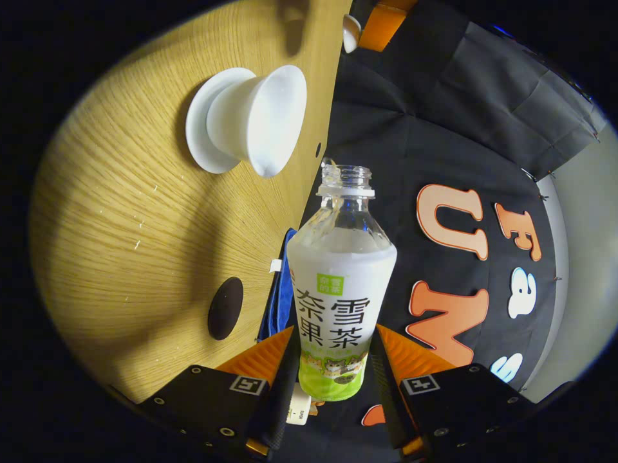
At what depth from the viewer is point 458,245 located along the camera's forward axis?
1.678ft

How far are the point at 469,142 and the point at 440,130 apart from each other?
0.420ft

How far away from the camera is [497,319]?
411 mm

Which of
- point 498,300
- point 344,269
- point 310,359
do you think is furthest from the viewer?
point 498,300

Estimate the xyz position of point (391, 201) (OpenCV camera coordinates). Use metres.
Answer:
(0.252, -0.106, 0.589)

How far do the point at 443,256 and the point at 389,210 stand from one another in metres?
0.232

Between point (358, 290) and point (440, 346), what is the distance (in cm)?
58.3

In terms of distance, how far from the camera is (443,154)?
55.8 cm

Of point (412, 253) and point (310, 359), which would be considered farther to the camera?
point (412, 253)

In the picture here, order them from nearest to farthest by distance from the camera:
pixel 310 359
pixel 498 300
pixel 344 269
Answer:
pixel 344 269
pixel 310 359
pixel 498 300

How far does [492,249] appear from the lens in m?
0.493

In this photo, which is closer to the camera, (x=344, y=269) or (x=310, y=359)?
(x=344, y=269)

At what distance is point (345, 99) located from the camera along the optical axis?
62.1 centimetres

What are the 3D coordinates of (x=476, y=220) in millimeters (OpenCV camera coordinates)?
(559, -46, 525)

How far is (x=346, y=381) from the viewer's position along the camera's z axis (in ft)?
0.364

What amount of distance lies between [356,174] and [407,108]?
77.8 centimetres

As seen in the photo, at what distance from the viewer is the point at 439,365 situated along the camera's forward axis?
67 mm

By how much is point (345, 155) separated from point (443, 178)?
0.352 metres

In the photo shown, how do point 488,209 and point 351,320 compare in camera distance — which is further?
point 488,209

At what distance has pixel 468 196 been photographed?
21.27 inches

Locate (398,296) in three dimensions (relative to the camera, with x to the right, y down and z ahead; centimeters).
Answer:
(24.0, 20.2, 49.3)

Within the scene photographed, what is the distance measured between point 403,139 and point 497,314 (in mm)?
775

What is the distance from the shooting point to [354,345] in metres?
0.100
